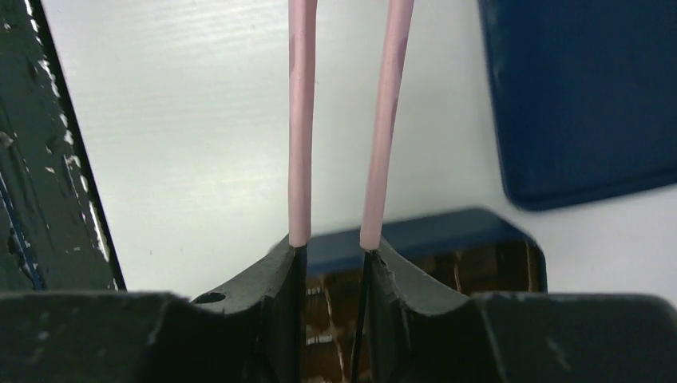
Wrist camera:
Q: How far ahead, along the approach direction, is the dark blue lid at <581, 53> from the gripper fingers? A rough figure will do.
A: 13 centimetres.
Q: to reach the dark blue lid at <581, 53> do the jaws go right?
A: Yes.
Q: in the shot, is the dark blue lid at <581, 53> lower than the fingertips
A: No.
